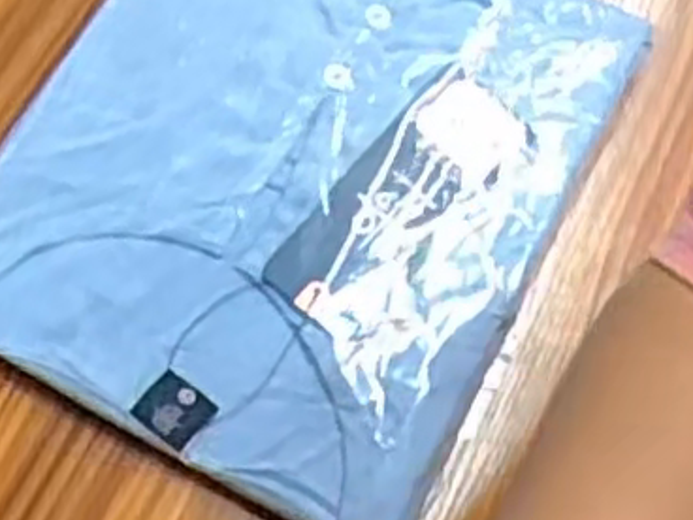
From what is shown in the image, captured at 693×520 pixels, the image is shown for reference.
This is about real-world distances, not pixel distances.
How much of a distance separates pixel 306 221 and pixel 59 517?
14.7 cm

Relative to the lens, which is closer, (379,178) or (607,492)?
(607,492)

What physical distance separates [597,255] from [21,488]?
9.84 inches

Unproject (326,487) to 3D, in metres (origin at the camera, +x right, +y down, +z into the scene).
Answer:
(-0.007, 0.083, 0.455)

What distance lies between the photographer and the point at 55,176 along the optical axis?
48.3 centimetres

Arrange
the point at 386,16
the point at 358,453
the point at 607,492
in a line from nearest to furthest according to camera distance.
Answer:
the point at 607,492
the point at 358,453
the point at 386,16

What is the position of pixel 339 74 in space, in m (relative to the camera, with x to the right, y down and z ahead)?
(-0.003, -0.076, 0.498)

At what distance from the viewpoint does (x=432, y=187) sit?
1.592ft

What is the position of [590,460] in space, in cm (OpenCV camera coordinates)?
(5.6, 4.6, 28.6)

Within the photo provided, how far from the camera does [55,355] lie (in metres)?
0.463

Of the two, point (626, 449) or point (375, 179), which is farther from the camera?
point (375, 179)

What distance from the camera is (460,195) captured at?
48.5cm

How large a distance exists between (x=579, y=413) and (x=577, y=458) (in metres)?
0.016

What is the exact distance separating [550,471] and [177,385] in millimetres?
203

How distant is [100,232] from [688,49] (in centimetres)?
27.1

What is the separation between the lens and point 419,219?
0.482m

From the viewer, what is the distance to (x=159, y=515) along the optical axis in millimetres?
468

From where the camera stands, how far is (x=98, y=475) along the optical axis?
0.471 m

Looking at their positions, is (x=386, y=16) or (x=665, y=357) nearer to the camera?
(x=665, y=357)

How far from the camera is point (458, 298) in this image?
474mm

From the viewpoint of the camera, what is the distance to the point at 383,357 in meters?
0.465

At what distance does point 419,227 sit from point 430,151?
0.032 m

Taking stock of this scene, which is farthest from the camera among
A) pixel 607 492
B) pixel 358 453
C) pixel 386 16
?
pixel 386 16
